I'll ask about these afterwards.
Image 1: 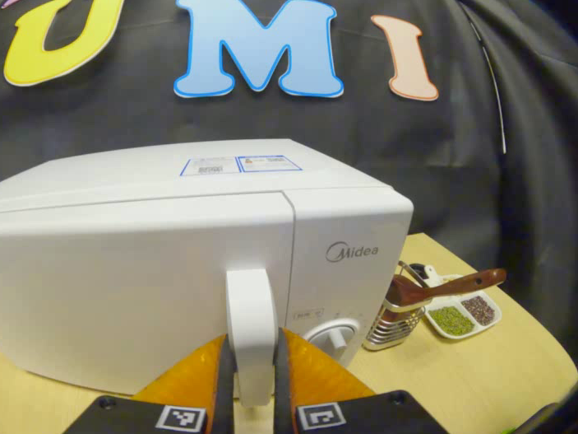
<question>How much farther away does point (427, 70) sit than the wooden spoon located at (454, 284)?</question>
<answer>About 319 millimetres.</answer>
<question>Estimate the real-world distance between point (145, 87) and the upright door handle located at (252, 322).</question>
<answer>About 502 millimetres.</answer>
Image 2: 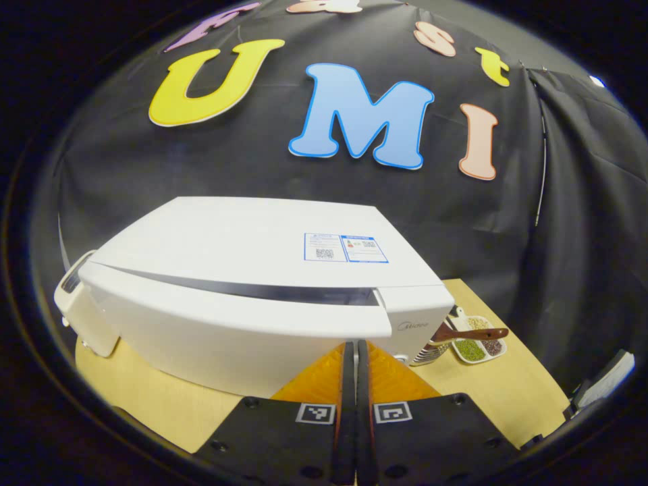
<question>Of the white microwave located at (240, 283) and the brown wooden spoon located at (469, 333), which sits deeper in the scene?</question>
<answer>The brown wooden spoon.</answer>
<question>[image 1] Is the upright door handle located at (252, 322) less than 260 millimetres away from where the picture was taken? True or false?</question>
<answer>True.</answer>
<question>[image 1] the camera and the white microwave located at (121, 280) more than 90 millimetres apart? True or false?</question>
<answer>True.</answer>
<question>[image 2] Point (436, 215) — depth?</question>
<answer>About 574 millimetres.</answer>
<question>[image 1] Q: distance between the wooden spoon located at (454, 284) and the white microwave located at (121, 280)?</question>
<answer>About 291 millimetres.</answer>
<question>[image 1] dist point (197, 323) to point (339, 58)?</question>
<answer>About 616 millimetres.</answer>
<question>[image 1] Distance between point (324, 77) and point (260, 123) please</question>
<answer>About 190 millimetres.</answer>
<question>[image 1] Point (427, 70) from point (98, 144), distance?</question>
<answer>About 836 millimetres.</answer>
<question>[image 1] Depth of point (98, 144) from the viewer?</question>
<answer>About 391 millimetres.</answer>
